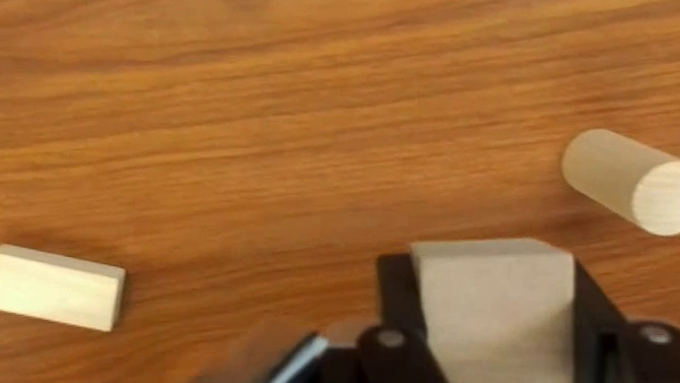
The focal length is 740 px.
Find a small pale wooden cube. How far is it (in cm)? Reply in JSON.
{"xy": [498, 322], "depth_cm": 15.7}
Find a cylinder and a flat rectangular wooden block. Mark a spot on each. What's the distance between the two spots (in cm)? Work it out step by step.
Cylinder: pixel (635, 181), depth ≈ 30.1 cm
Flat rectangular wooden block: pixel (54, 288), depth ≈ 36.5 cm
Difference in the image plane ≈ 26.6 cm
Depth difference = 36.5 − 30.1 = 6.4 cm
Straight-line distance = √(difference in the image plane² + depth difference²) = √(26.6² + 6.4²) = 27.4 cm
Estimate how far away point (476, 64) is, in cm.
35.3
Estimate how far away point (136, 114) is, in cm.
35.7
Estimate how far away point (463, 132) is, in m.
0.364
